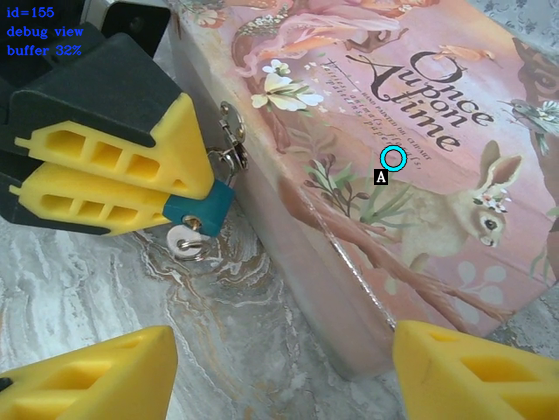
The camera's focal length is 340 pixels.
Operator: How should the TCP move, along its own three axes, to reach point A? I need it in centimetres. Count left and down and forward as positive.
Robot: -4.5, -3.1, +6.7
